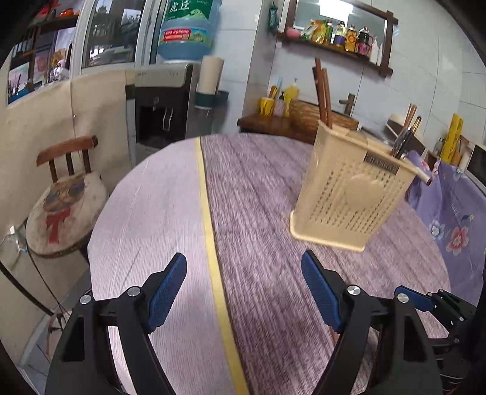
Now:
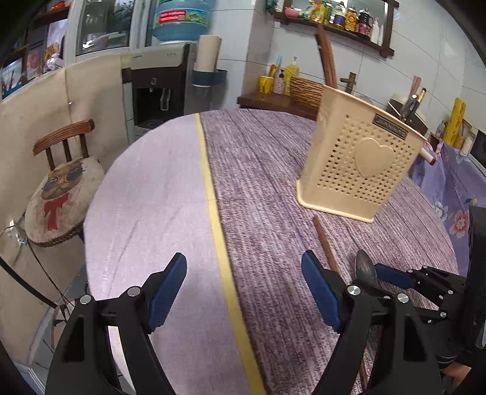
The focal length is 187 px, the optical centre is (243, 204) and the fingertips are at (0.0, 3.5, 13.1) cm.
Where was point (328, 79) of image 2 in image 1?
[323, 113]
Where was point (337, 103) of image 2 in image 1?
[329, 143]
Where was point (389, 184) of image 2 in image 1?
[379, 216]
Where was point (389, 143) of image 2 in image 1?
[380, 179]
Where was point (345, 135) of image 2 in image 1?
[337, 173]
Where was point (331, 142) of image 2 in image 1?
[323, 180]
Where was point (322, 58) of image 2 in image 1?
[318, 93]
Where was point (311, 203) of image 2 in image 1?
[303, 234]
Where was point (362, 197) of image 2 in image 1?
[352, 229]
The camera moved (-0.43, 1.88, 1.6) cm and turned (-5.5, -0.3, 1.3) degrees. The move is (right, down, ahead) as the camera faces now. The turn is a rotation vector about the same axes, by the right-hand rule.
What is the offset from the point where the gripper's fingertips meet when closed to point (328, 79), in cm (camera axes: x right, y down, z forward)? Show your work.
In image 1: (323, 113)
Lens distortion: too large to triangulate
Depth: about 16.9 cm
Right of the camera: about 10.1 cm
Down from the camera: about -14.9 cm
From the fingertips = (right, down, depth) - fingertips = (10.1, -14.9, 16.9) - (0.0, 3.5, 13.1) = (10.1, -18.4, 3.8) cm
Between the fingers? no
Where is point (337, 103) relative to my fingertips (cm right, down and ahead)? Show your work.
In image 1: (329, 143)
Lens distortion: too large to triangulate
Depth: about 14.6 cm
Right of the camera: about 9.1 cm
Down from the camera: about -9.8 cm
From the fingertips = (right, down, depth) - fingertips = (9.1, -9.8, 14.6) - (0.0, 3.5, 13.1) = (9.1, -13.3, 1.5) cm
Between the fingers? no
